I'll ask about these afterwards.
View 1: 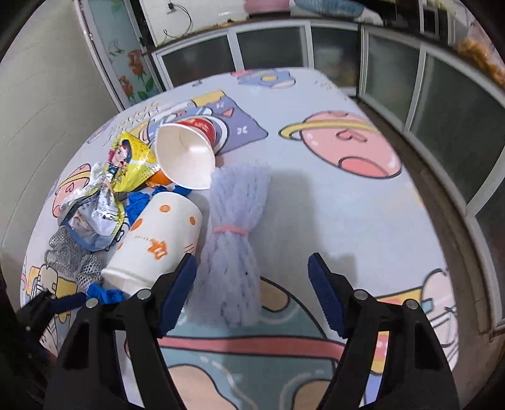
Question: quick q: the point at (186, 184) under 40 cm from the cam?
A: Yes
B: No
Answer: A

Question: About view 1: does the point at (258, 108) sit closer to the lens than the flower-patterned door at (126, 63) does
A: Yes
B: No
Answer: A

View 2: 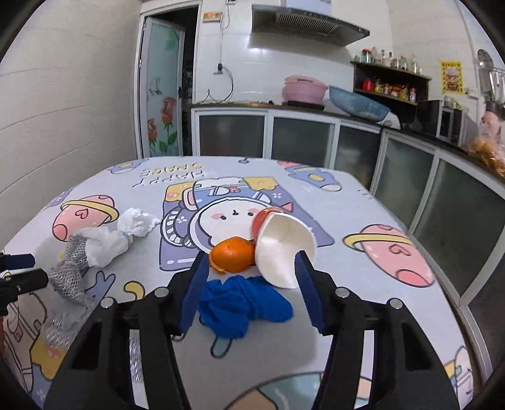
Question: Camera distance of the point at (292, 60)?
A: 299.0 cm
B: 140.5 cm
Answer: B

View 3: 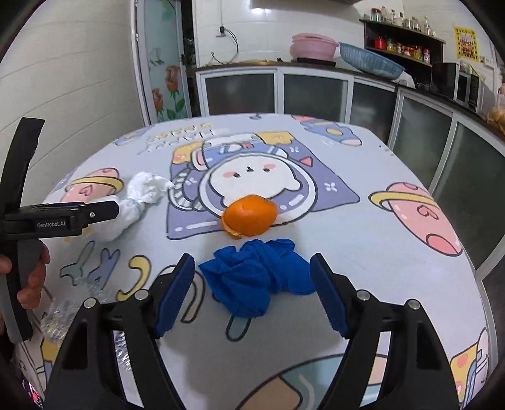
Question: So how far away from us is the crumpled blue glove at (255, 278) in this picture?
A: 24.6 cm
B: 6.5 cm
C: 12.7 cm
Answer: C

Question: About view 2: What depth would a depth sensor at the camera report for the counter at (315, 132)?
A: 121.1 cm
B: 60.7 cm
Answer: A

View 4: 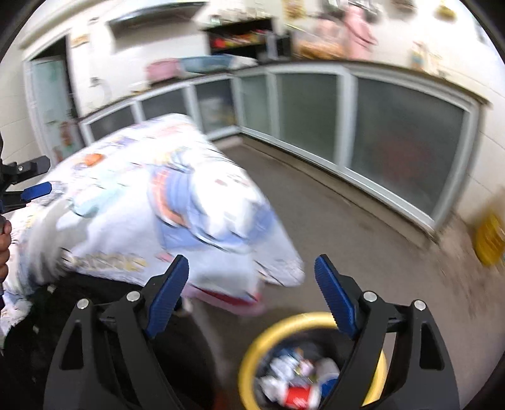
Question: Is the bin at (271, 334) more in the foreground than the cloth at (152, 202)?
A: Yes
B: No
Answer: B

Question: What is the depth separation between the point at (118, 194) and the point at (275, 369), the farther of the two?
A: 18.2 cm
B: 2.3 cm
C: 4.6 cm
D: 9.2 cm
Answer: D

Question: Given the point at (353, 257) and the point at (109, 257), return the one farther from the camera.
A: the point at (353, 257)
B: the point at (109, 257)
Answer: A

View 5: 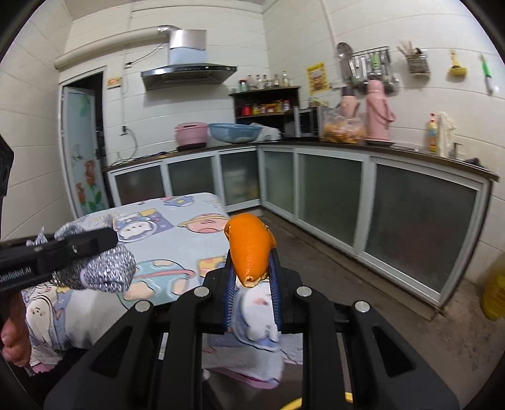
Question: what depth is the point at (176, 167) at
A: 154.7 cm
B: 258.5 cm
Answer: A

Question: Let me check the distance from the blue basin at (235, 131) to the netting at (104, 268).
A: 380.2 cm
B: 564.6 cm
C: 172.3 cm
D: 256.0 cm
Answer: C

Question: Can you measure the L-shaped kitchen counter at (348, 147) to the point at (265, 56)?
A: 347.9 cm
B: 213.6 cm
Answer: B

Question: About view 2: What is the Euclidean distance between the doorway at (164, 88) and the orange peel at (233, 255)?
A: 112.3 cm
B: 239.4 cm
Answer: B

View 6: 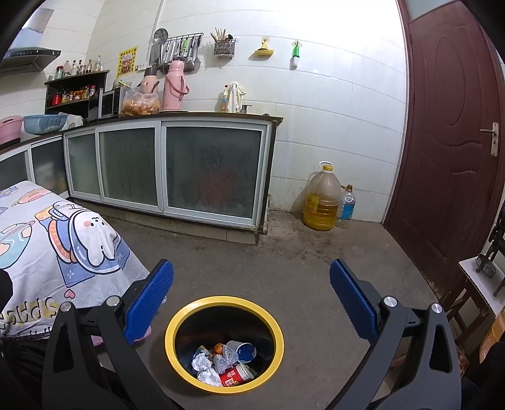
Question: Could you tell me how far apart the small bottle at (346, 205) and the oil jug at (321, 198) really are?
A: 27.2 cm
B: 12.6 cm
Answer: A

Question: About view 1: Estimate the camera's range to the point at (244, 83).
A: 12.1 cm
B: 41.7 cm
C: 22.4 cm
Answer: B

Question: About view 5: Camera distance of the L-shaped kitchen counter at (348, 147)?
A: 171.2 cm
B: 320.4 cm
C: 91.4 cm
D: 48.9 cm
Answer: C

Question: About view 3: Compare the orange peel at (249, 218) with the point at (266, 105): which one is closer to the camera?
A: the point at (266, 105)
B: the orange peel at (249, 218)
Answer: B

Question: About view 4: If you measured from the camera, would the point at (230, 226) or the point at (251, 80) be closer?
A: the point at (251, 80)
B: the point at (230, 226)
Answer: B

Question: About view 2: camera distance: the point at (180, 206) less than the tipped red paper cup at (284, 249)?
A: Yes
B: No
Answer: B

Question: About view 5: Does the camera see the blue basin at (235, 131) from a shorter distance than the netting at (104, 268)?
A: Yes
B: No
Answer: B

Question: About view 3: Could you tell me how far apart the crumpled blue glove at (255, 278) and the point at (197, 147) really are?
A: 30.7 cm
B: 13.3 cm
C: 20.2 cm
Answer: A

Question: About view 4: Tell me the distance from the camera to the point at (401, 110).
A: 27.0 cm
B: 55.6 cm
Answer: B

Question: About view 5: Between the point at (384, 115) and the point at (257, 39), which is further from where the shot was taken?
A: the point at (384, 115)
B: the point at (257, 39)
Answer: B

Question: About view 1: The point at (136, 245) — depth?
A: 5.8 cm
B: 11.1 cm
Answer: B

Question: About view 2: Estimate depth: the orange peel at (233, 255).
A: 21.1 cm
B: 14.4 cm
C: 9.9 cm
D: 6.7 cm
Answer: A

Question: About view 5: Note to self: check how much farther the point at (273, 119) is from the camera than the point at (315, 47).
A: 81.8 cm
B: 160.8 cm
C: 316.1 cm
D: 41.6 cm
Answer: A

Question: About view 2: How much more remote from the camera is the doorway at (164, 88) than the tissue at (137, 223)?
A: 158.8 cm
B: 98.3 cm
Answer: A

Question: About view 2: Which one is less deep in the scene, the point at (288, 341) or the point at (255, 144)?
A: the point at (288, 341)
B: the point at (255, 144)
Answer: A

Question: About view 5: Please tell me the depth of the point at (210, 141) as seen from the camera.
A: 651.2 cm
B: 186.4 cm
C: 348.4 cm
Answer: B

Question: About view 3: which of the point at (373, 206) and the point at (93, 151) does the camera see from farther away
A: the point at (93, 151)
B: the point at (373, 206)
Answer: A

